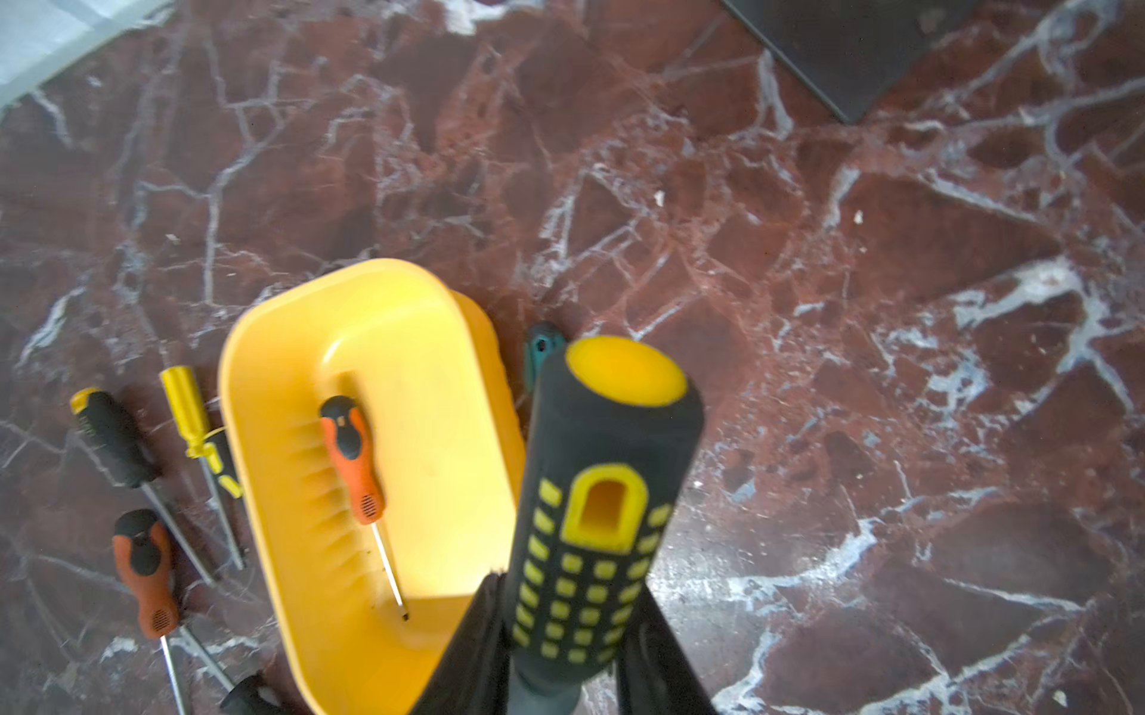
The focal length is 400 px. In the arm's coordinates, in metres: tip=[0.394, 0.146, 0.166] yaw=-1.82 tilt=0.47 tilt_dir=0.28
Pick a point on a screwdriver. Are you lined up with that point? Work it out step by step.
Screwdriver: at (343, 423)
Spot straight below the gripper: (561, 588)
Offset right in the picture ≈ -0.180 m
Offset up in the picture ≈ -0.001 m
Picture right, in the arm's axes = (cos(yaw), sin(yaw)) = (cos(-1.82), sin(-1.82)) = (-0.247, -0.969)
Picture up, in the arm's axes = (-sin(yaw), cos(yaw)) = (0.969, -0.247)
Move = offset right × picture right + offset up × picture up = -0.180 × (-0.247, -0.969) + (-0.001) × (0.969, -0.247) = (0.043, 0.175) m
Goal = tip + move = (0.394, 0.146) + (0.043, 0.175) = (0.437, 0.321) m
Distance to move = √(0.043² + 0.175²) = 0.180 m
Lined up (within 0.02 m)? 0.180 ≥ 0.02, so no
